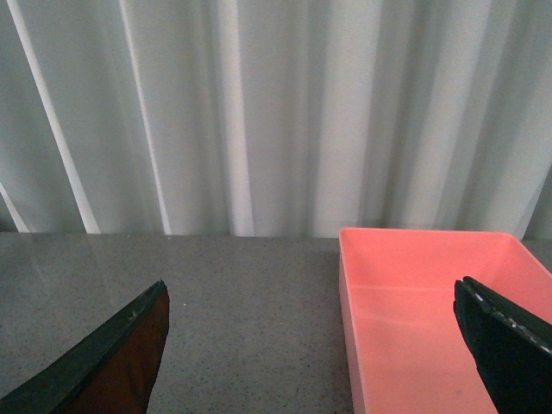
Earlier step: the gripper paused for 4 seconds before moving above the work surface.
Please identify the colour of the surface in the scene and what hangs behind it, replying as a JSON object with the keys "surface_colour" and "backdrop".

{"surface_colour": "grey", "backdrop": "curtain"}

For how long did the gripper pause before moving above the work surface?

For 4 seconds.

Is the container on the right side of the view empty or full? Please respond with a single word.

Empty

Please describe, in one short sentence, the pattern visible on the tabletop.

The tabletop has a fine, speckled pattern.

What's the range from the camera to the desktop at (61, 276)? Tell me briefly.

The range from the camera to the desktop at (61, 276) is 0.572 meters.

